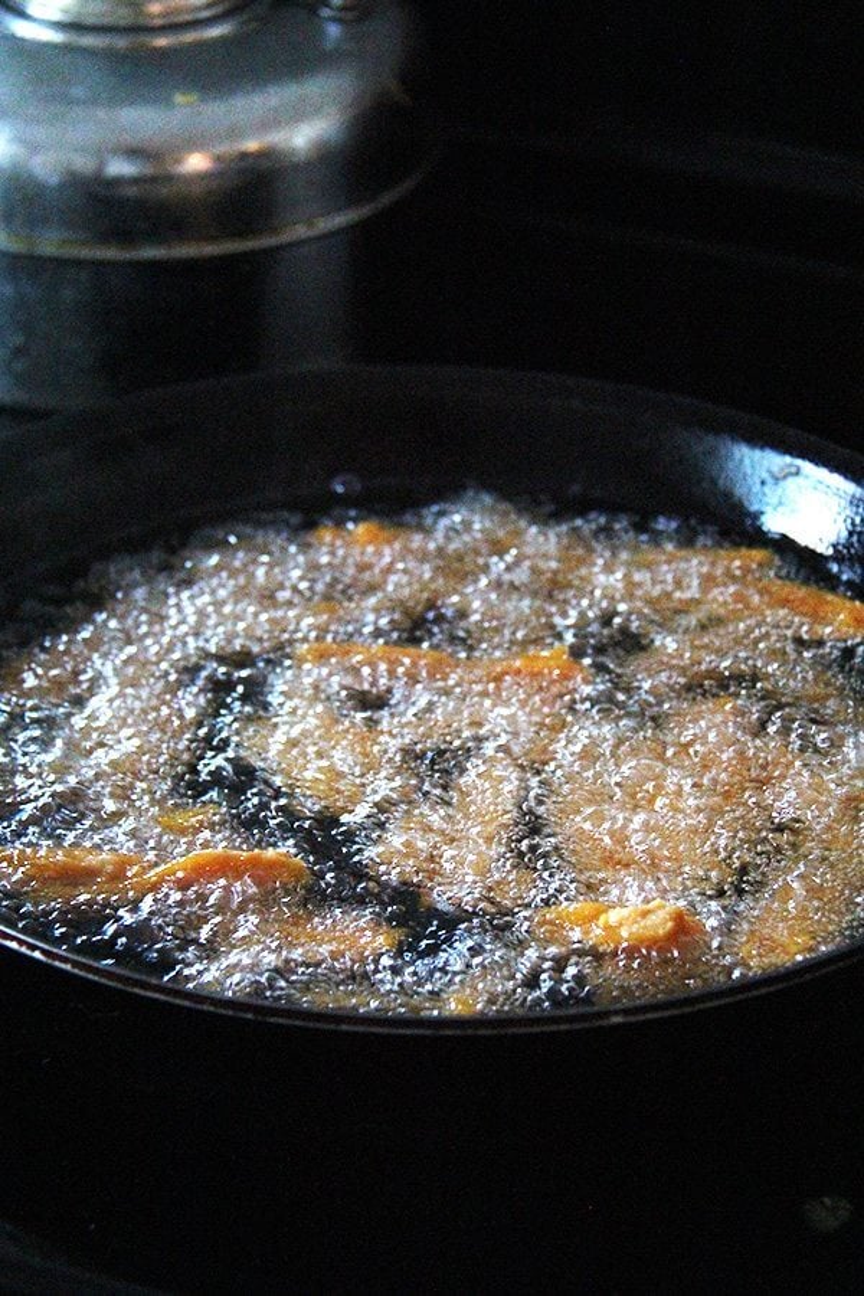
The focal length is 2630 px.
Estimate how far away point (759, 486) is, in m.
1.09
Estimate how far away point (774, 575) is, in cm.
106.2
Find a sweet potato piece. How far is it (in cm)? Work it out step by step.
Pixel: (618, 926)
Opposite edges: (533, 925), (703, 928)
Size in pixels = √((703 - 533)² + (928 - 925)²) = 170 px
True size ≈ 5.5 cm
Depth = focal length × true size / size in pixels = 2630 × 5.5 / 170 = 85.1 cm
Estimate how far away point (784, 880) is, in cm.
88.4
